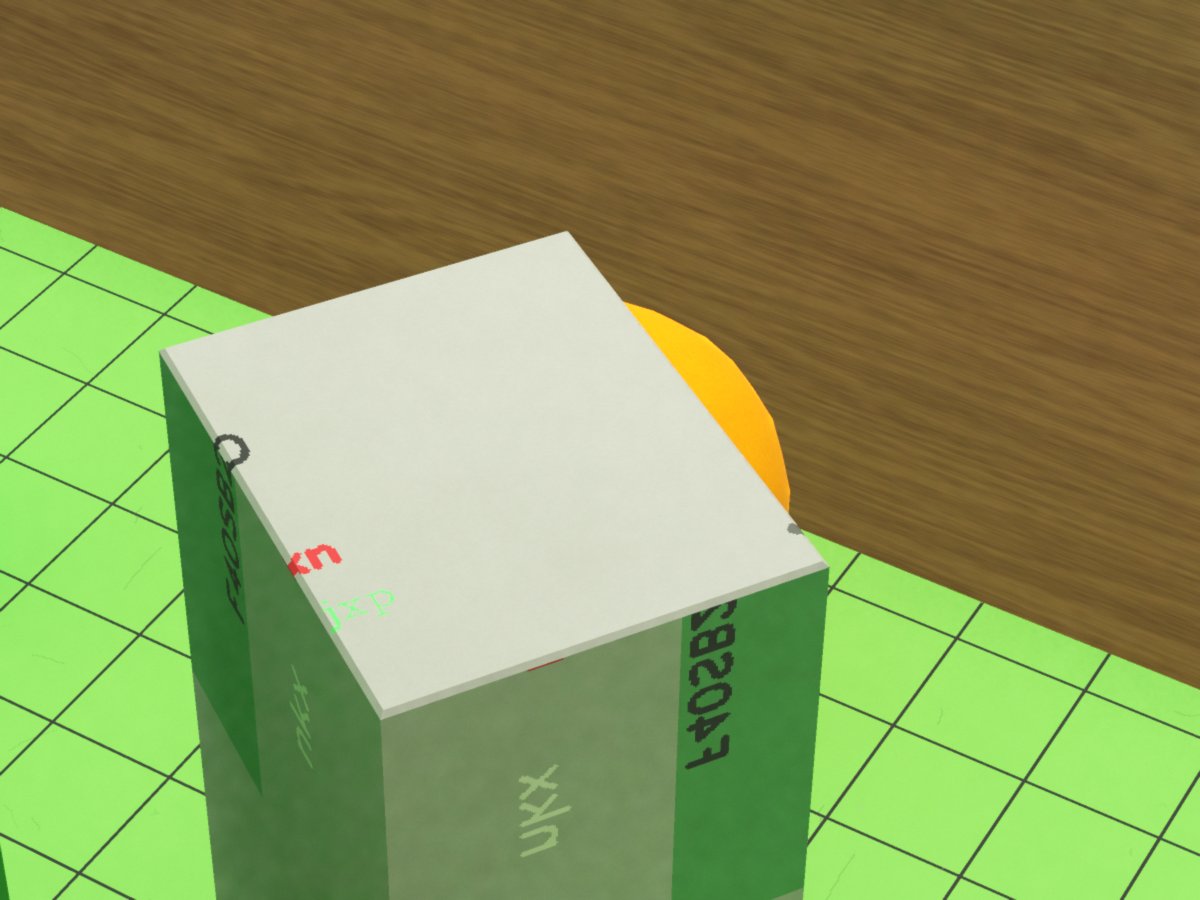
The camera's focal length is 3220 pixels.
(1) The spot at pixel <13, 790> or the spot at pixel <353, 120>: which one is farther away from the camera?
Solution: spot at pixel <353, 120>
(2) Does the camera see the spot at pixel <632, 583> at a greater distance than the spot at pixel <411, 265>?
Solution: No
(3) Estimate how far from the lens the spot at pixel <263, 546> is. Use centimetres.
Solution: 46
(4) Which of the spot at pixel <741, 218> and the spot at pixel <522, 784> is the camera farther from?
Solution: spot at pixel <741, 218>
